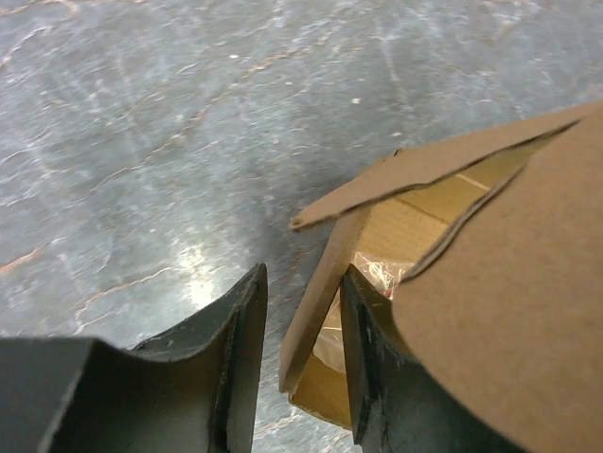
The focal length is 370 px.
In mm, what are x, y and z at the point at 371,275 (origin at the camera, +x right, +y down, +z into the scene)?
(34, 24, 180)

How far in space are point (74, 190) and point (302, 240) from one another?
0.110 meters

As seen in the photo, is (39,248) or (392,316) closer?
(392,316)

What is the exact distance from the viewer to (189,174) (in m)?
0.178

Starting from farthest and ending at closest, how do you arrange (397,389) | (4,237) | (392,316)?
(4,237)
(392,316)
(397,389)

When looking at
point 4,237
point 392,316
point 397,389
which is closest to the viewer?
point 397,389

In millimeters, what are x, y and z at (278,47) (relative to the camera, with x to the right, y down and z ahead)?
(-11, -87, 181)

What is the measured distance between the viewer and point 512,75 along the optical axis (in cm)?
18.9

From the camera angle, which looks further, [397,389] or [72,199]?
[72,199]

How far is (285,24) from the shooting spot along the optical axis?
18.1cm

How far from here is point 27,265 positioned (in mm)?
173

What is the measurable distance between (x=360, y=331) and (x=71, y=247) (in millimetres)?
147

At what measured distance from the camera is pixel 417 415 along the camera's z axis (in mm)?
56

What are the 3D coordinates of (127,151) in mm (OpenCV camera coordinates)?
(-82, -35, 176)

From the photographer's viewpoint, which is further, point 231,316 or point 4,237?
point 4,237

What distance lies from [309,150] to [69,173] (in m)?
0.113

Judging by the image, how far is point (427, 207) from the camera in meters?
0.179

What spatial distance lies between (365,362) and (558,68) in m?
0.196

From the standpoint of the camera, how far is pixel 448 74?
18.6 cm

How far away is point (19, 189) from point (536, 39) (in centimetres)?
26.6

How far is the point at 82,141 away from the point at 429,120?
168 mm

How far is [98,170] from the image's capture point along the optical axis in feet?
0.573

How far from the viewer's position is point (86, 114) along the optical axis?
175 mm
